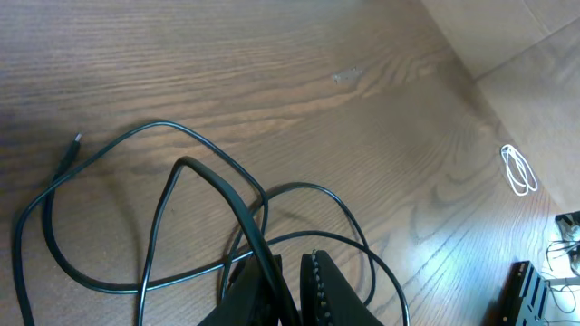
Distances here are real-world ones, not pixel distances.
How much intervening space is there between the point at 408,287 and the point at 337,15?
456 mm

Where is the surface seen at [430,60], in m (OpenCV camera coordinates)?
(0.319, -0.239, 0.677)

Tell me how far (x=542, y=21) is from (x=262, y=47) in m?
0.687

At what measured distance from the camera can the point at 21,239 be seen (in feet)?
0.627

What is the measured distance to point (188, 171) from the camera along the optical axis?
0.270 meters

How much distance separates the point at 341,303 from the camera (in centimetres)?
6.3

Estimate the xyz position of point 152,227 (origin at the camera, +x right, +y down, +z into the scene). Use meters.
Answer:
(-0.112, 0.051, 0.235)

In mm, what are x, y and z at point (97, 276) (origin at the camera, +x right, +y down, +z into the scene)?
(-137, 80, 205)

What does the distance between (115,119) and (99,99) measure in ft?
0.072

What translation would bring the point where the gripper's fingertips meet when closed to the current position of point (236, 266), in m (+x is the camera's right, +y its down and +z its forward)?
(-0.048, 0.058, 0.165)

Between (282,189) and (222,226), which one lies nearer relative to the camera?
(222,226)

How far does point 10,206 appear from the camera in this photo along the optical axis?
0.195 metres

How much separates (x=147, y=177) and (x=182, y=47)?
157 mm

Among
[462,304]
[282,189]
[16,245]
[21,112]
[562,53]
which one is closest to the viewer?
[16,245]

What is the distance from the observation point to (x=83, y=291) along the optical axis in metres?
0.198

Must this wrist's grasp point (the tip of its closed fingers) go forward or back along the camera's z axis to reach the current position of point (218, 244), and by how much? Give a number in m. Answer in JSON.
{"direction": "forward", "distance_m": 0.164}

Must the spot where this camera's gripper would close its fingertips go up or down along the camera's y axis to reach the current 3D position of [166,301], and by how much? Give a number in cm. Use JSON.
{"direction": "down", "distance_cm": 7.1}

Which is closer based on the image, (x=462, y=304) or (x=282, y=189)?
(x=282, y=189)

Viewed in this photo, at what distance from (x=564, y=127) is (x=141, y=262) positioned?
914 millimetres

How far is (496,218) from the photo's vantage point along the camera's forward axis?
21.72 inches

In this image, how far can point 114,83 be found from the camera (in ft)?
0.866

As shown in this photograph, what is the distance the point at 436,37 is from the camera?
29.91 inches

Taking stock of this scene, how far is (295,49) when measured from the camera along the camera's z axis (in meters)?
0.424

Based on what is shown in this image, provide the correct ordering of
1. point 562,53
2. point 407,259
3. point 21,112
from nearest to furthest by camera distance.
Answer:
point 21,112 → point 407,259 → point 562,53

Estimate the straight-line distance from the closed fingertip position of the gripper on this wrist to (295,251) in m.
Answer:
0.210

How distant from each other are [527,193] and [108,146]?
83.9 centimetres

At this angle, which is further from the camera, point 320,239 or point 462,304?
point 462,304
